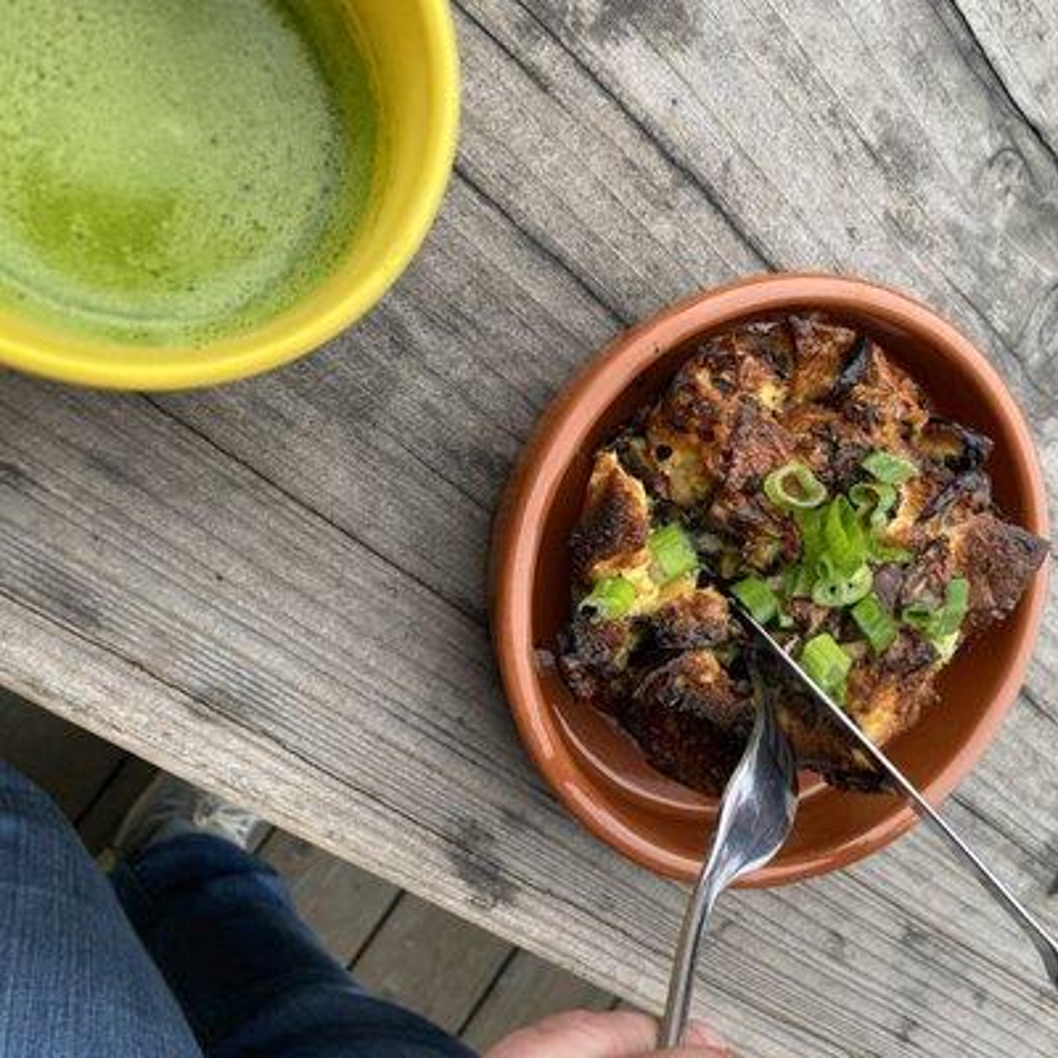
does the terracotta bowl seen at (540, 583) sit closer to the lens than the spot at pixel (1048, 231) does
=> yes
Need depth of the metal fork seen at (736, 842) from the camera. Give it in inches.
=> 22.4
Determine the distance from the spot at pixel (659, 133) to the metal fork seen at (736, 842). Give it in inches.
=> 7.4
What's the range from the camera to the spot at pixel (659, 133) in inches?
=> 23.2
